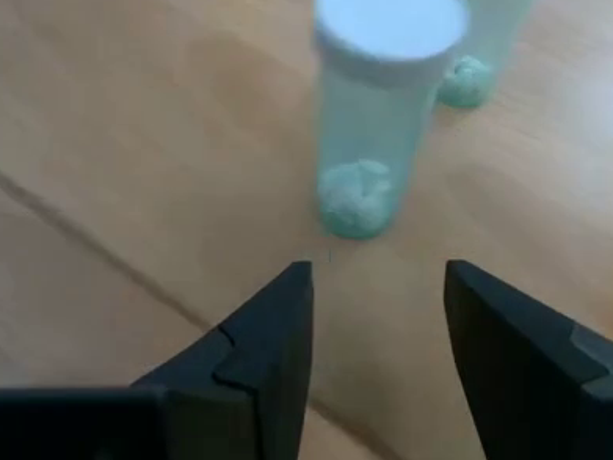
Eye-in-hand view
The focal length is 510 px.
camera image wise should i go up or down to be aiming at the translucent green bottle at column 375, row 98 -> Up
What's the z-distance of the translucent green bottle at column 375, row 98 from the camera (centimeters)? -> ~9.0 centimetres
